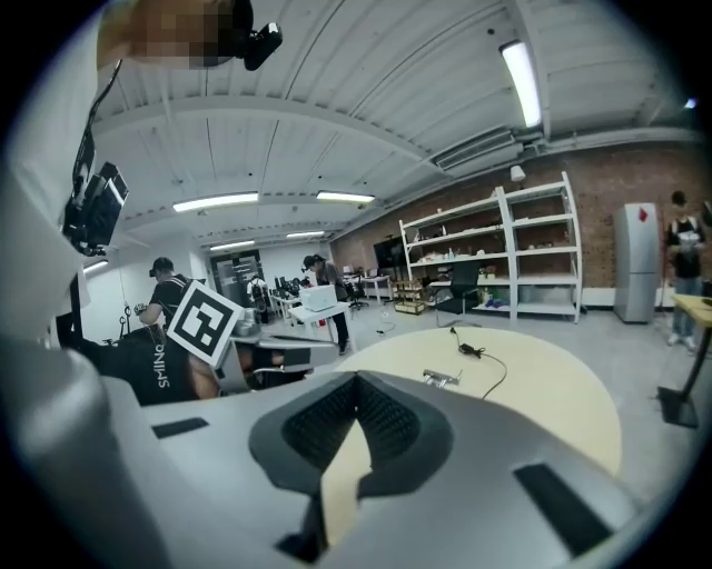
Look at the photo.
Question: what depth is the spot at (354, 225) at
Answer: Approx. 4.95 m

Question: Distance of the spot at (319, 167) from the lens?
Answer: Approx. 2.26 m

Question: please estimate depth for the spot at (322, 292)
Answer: Approx. 1.81 m

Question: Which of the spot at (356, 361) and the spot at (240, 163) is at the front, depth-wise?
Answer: The spot at (356, 361)

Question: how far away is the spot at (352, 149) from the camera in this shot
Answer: Approx. 1.97 m

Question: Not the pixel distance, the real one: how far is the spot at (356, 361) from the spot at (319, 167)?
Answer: Approx. 2.76 m

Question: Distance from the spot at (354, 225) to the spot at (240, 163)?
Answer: Approx. 3.61 m

